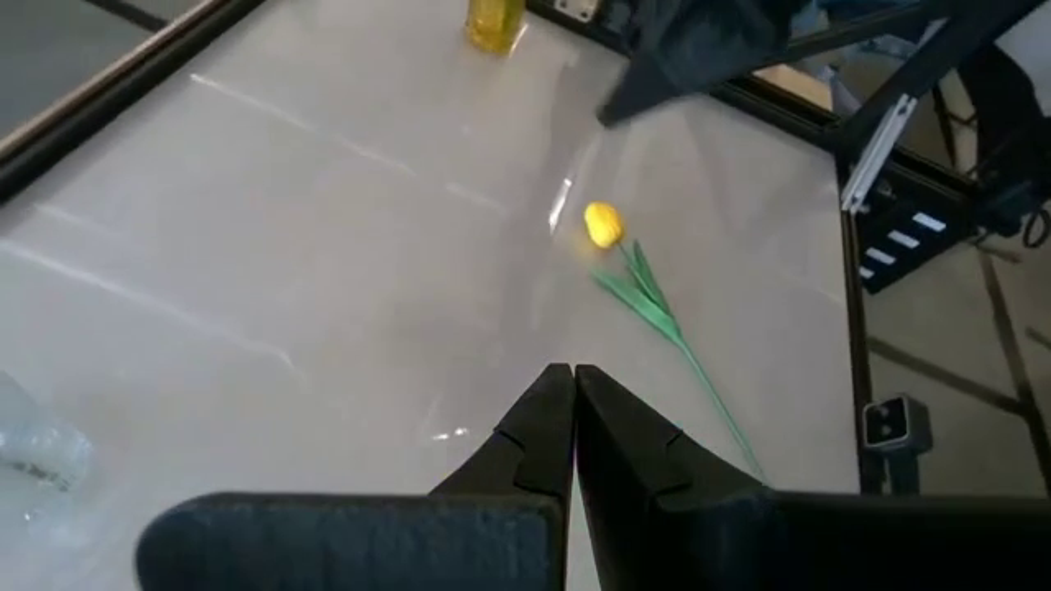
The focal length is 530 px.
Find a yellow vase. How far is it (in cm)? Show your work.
Pixel: (486, 25)
Edges: (467, 27), (518, 27)
Span in pixels = 518 - 467 = 51 px
Real span ~ 5.9 cm
Depth = focal length * real span / span in pixels = 530 * 5.9 / 51 = 61.3 cm
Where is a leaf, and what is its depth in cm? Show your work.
Pixel: (629, 294)
Edges: (598, 269), (678, 334)
Span in pixels = sqrt((678 - 598)**2 + (334 - 269)**2) = 103 px
Real span ~ 9.6 cm
Depth = focal length * real span / span in pixels = 530 * 9.6 / 103 = 49.4 cm
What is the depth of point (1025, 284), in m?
2.27
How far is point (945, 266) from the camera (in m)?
2.16
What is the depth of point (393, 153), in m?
0.51
